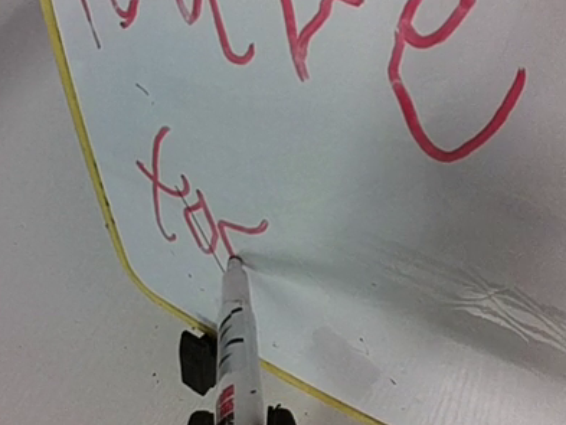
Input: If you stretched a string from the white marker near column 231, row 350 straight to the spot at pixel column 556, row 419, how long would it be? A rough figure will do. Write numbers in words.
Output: Ten centimetres
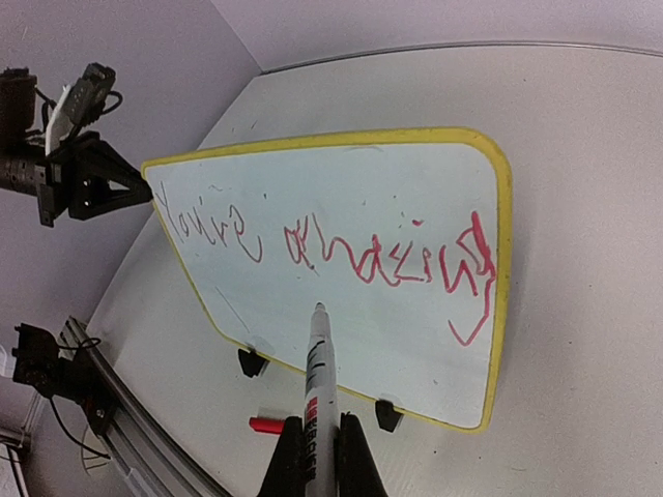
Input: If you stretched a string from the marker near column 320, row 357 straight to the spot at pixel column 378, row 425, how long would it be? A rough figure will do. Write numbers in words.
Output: Eighteen centimetres
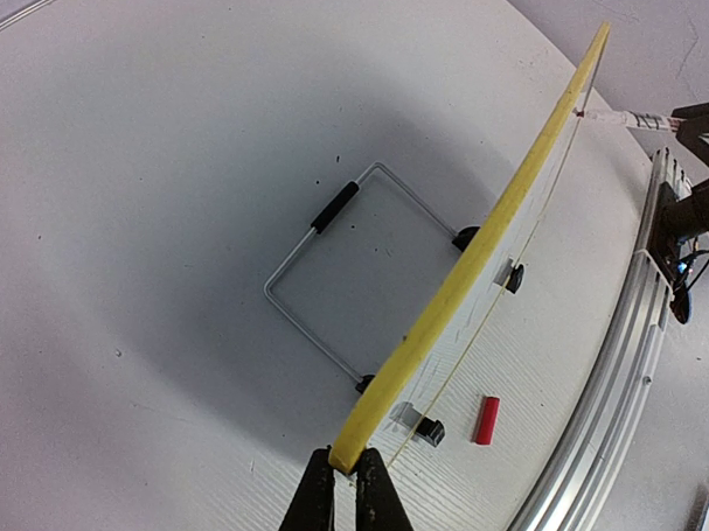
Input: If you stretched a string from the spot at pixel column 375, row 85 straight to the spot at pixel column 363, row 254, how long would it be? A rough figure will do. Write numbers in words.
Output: Nineteen centimetres
